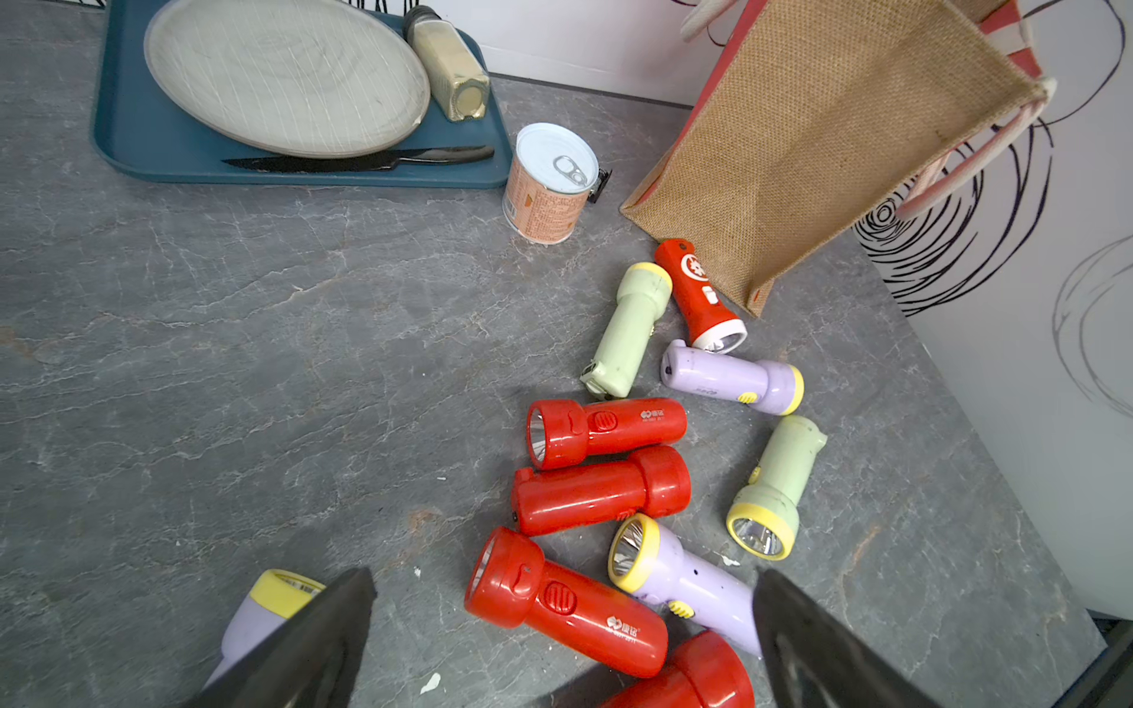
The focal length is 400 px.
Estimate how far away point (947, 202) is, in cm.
52.7
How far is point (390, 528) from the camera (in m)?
0.245
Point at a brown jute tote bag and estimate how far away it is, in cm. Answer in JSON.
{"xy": [847, 89], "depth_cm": 29.7}
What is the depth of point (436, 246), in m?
0.339
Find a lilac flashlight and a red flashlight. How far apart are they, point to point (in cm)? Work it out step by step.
Lilac flashlight: pixel (765, 384), depth ≈ 34.5 cm
Red flashlight: pixel (572, 431), depth ≈ 26.2 cm
Gap in the image plane ≈ 17.1 cm
Depth gap = 34.5 - 26.2 = 8.3 cm
Total distance = √(gap in the image plane² + depth gap²) = √(17.1² + 8.3²) = 19.0 cm
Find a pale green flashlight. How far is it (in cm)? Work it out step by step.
Pixel: (647, 284)
Opposite edges: (608, 323), (648, 340)
Span in pixels = √((648 - 608)² + (340 - 323)²) = 43 px
True span ≈ 3.5 cm
Distance = focal length × true span / span in pixels = 400 × 3.5 / 43 = 32.6 cm
